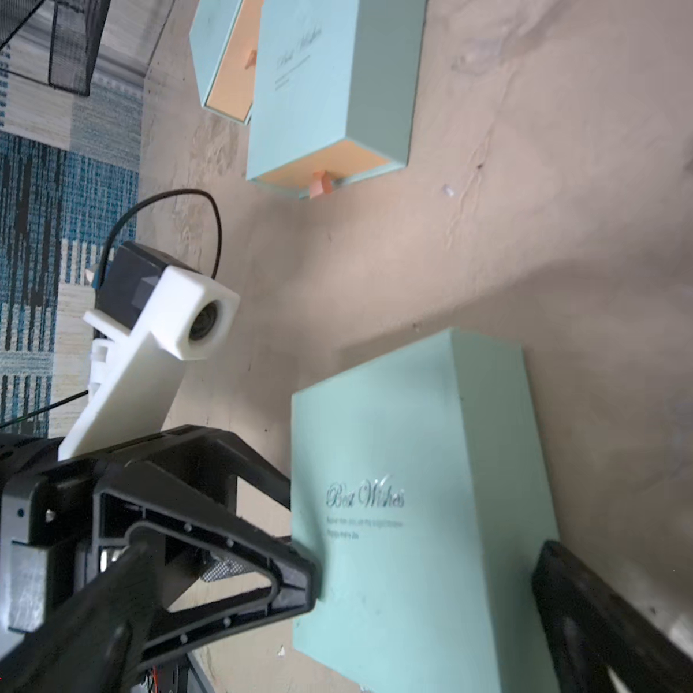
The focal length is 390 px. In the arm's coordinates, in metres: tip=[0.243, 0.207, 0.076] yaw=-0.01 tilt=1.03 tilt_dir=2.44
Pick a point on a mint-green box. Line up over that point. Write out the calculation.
Mint-green box: at (424, 523)
Where the gripper would land: (408, 544)
Gap right in the picture ≈ 0.005 m
Gap up in the picture ≈ 0.007 m
Picture right, in the arm's axes = (cos(yaw), sin(yaw)) = (cos(-0.01), sin(-0.01)) = (1.000, -0.010)
Picture up, in the arm's axes = (-sin(yaw), cos(yaw)) = (0.010, 1.000)
Move = gap right × picture right + gap up × picture up = 0.005 × (1.000, -0.010) + 0.007 × (0.010, 1.000) = (0.005, 0.007) m
Target = tip + move = (0.243, 0.207) + (0.005, 0.007) = (0.248, 0.214) m
Distance to move = √(0.005² + 0.007²) = 0.009 m
Lined up before the move (within 0.02 m)? 0.009 < 0.02, so yes
